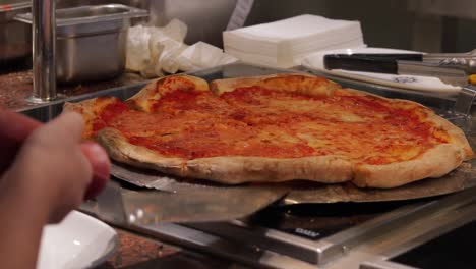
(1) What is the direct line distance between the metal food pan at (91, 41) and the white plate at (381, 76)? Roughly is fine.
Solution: About 0.4 meters
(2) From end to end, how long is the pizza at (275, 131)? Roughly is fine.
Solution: About 0.4 meters
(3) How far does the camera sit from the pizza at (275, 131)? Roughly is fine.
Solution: About 1.5 meters
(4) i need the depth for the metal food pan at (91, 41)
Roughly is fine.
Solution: About 1.8 meters
